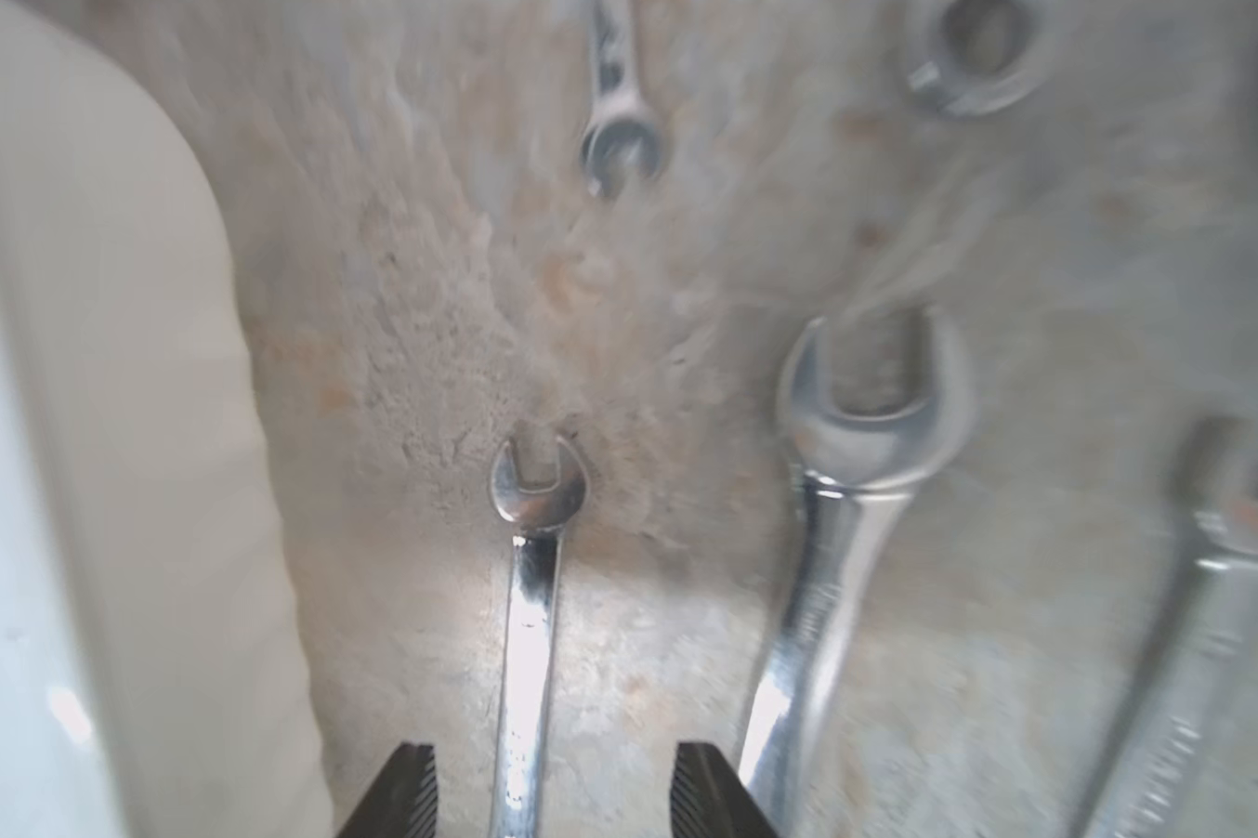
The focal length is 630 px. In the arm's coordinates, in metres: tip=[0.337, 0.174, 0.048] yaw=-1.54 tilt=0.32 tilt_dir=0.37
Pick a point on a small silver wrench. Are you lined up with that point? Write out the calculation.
Small silver wrench: pixel (524, 598)
Going straight down, the gripper lands at: (584, 628)
Gap right in the image ≈ -0.012 m
Gap up in the image ≈ 0.005 m
Image right, in the arm's axes = (cos(yaw), sin(yaw)) = (cos(-1.54), sin(-1.54)) = (0.031, -1.000)
Image up, in the arm's axes = (-sin(yaw), cos(yaw)) = (1.000, 0.031)
Move = gap right × image right + gap up × image up = -0.012 × (0.031, -1.000) + 0.005 × (1.000, 0.031) = (0.005, 0.012) m
New position = tip + move = (0.337, 0.174) + (0.005, 0.012) = (0.342, 0.186) m
Length of the move = √(0.005² + 0.012²) = 0.013 m
Lined up (within 0.02 m)? 0.013 < 0.02, so yes
